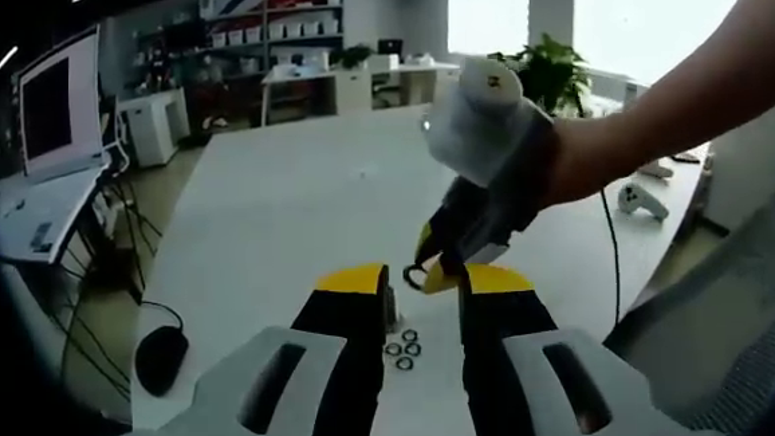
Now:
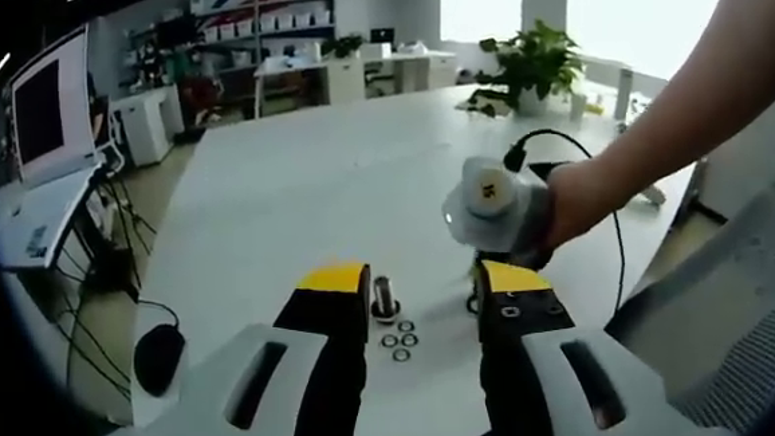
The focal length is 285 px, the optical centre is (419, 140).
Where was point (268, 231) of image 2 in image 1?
[274, 238]
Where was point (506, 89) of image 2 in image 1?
hidden
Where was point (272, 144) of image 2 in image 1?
[279, 152]
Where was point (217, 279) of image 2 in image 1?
[222, 283]
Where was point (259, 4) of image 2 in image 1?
[267, 12]
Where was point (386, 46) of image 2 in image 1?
[394, 57]
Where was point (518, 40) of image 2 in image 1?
[525, 54]
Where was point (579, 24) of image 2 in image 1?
[586, 39]
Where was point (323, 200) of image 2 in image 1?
[329, 210]
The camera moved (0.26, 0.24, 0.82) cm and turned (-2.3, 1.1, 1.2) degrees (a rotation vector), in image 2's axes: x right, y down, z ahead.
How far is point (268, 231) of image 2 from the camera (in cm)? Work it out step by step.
Same point in image 1: (274, 238)
Lens distortion: too large to triangulate
Depth by eye ≈ 42.6 cm
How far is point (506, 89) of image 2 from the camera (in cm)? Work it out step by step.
Same point in image 1: hidden, so can't triangulate
Depth by eye ≈ 98.4 cm
